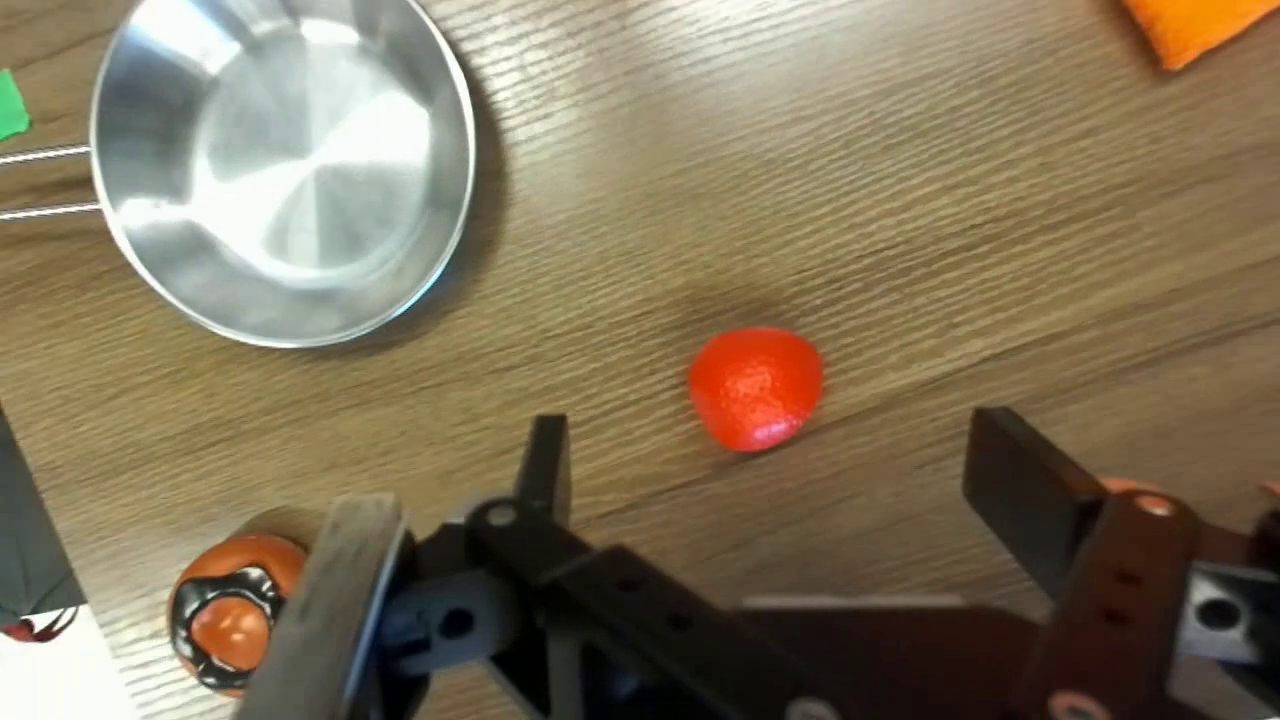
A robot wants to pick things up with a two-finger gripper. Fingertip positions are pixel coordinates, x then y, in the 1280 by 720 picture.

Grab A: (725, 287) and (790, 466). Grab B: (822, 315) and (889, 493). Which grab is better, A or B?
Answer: A

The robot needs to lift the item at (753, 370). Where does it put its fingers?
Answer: [[676, 429], [830, 325]]

